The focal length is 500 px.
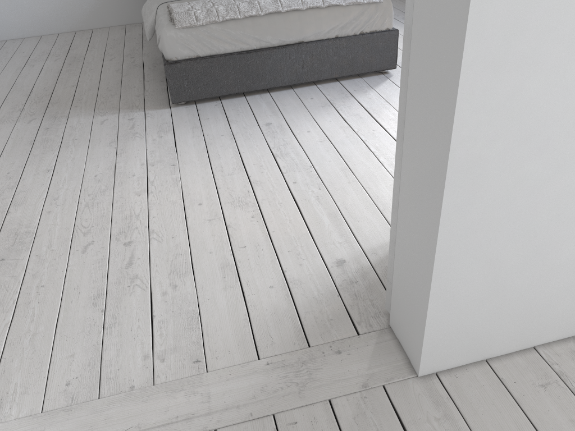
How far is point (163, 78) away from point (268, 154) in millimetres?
1592

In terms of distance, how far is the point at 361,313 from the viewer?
179cm

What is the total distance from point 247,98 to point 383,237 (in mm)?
1769

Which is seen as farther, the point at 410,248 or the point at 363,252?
the point at 363,252

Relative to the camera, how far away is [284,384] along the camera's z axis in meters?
1.56

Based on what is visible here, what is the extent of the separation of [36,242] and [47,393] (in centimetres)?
89

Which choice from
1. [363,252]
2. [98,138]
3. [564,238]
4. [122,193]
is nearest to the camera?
[564,238]

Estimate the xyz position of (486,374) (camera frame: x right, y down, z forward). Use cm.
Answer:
(62, 50, 155)

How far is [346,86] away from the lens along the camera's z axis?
354cm

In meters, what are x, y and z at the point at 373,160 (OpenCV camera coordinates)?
(0.46, -0.29, 2.67)

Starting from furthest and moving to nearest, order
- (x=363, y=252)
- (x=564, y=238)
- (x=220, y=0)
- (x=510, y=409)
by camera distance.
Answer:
(x=220, y=0), (x=363, y=252), (x=510, y=409), (x=564, y=238)

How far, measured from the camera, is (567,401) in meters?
1.46

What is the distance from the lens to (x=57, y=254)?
2.19m

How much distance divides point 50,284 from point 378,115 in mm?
2083

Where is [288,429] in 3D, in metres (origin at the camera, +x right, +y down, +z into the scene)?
(0.00, 0.63, 1.44)

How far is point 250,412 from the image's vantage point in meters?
1.49

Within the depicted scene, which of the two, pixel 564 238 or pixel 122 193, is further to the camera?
pixel 122 193

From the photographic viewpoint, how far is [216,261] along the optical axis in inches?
81.7

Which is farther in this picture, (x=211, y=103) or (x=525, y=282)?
(x=211, y=103)

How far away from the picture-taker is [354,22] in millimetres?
3385

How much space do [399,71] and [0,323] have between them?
3.04 metres

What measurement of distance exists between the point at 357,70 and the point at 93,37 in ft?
9.71

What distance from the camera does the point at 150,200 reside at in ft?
8.17
